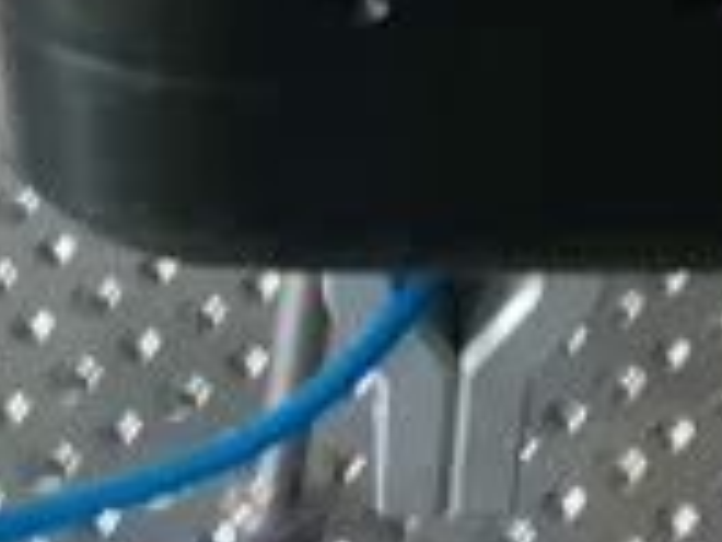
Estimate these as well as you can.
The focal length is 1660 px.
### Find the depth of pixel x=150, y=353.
11.9 inches

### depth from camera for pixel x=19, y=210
12.7 inches

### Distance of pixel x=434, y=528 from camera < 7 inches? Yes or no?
No

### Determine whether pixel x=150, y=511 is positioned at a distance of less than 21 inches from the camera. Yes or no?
Yes

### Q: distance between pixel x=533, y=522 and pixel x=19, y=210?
4.6 inches

